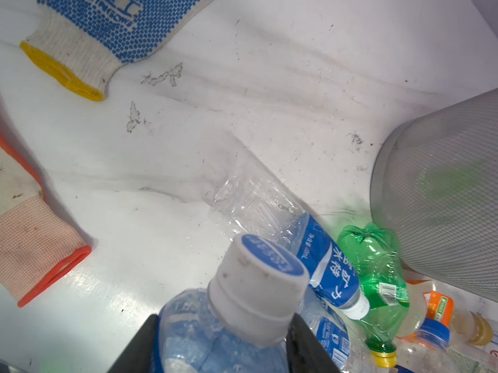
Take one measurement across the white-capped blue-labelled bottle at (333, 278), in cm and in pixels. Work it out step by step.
True size ≈ 12.2 cm
Opposite edges: (293, 223), (362, 317)
Size in the image = sqrt((362 - 293)^2 + (317 - 223)^2) = 117 px
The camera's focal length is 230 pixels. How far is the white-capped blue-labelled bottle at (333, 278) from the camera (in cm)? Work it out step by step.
Distance = focal length * true size / size in the image = 230 * 12.2 / 117 = 24.0 cm
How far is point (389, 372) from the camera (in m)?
0.27
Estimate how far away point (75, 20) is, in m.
0.21
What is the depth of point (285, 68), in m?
0.28
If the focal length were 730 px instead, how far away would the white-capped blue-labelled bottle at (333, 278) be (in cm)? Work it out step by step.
Distance = focal length * true size / size in the image = 730 * 12.2 / 117 = 76.1 cm
